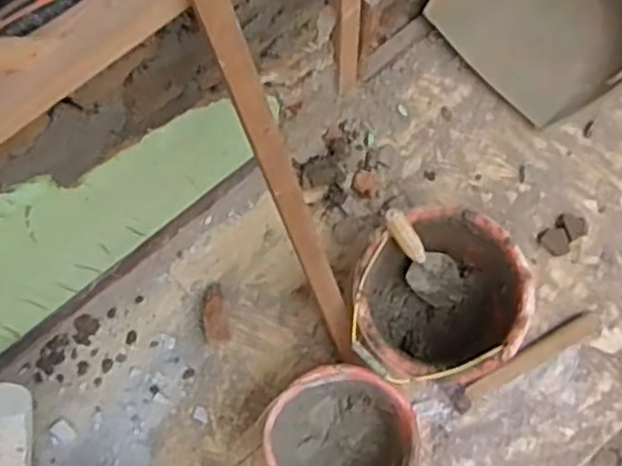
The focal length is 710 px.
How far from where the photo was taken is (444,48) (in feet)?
5.056

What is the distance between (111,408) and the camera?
1.371m

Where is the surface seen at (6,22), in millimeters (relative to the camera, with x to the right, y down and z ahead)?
(-320, -221, 744)

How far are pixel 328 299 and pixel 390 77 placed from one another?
1.889ft

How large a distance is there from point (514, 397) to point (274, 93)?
2.391ft

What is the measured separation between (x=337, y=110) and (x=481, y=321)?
0.517 meters

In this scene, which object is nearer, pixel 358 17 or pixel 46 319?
pixel 358 17

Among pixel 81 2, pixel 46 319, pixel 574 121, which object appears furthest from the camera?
pixel 574 121

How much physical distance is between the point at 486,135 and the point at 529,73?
167 millimetres

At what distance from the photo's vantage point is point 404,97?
1.522 metres

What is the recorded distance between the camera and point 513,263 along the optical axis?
1.232m

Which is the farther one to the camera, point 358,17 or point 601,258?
point 601,258

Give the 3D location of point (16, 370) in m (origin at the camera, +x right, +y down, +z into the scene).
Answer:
(-0.573, 0.268, 1.378)

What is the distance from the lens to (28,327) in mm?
1313

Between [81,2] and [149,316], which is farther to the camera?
[149,316]

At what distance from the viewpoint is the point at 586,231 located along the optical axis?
4.703 ft

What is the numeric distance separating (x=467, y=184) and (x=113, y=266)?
2.382 feet

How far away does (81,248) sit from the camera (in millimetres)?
1191

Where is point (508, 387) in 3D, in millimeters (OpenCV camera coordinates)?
(379, 296, 1364)

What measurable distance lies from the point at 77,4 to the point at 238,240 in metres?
0.741

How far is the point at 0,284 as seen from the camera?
1.085 meters

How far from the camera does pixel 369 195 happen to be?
145.4 cm

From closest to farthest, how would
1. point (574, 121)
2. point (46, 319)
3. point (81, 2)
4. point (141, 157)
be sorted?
1. point (81, 2)
2. point (141, 157)
3. point (46, 319)
4. point (574, 121)
